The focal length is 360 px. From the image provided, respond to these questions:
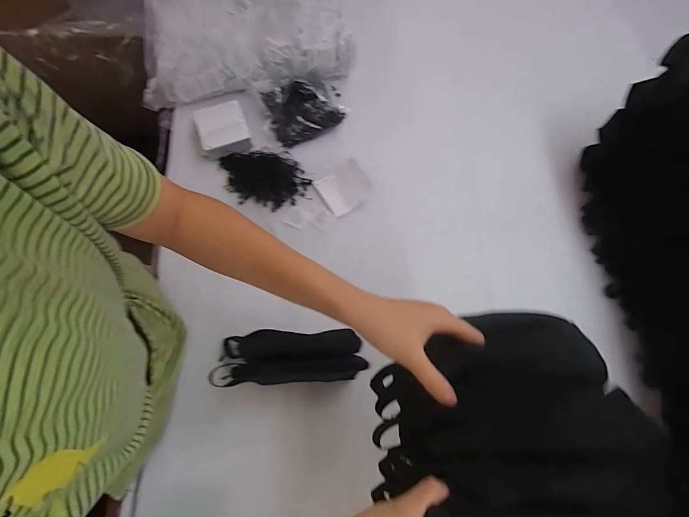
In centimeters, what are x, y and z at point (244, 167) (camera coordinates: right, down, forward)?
(-20.1, -18.4, 71.9)

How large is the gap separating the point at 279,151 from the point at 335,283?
488 mm

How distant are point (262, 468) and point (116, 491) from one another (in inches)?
7.16

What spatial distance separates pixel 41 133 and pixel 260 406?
469 millimetres

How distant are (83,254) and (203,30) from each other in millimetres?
678

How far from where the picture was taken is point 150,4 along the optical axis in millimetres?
810

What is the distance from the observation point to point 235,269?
0.371 meters

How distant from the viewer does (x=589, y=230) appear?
0.690 metres

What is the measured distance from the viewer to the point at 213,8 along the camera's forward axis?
0.773 m

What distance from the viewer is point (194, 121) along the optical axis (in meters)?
0.729

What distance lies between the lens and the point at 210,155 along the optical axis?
0.724 m

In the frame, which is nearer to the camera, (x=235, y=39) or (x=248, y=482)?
(x=248, y=482)

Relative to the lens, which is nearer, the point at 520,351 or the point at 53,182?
the point at 53,182

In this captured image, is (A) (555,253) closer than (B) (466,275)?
Yes

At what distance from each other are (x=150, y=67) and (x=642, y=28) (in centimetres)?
174.5

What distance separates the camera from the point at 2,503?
0.207 meters

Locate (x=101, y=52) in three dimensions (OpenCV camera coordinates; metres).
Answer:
(-0.733, -0.622, 1.076)

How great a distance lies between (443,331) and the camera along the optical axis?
32.6 cm

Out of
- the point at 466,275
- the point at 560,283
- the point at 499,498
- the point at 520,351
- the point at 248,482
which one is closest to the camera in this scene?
the point at 499,498

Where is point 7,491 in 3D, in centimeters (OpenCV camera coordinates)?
(-19.7, 13.6, 20.9)

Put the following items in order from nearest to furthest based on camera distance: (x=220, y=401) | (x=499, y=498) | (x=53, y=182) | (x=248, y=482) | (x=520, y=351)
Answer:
1. (x=53, y=182)
2. (x=499, y=498)
3. (x=520, y=351)
4. (x=248, y=482)
5. (x=220, y=401)

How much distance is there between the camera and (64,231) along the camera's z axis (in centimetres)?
25.4

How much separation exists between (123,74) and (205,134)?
666 mm
